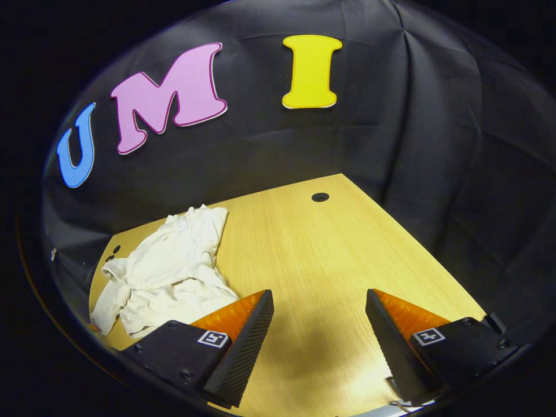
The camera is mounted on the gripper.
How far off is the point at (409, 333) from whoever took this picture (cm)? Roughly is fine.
6 centimeters

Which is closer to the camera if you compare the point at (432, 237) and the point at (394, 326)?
The point at (394, 326)

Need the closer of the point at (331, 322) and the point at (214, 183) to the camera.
The point at (331, 322)

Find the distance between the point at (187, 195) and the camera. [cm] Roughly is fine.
61 centimeters

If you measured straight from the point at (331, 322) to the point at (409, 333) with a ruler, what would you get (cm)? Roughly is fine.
22 centimeters

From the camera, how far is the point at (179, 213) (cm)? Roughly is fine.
65 centimeters

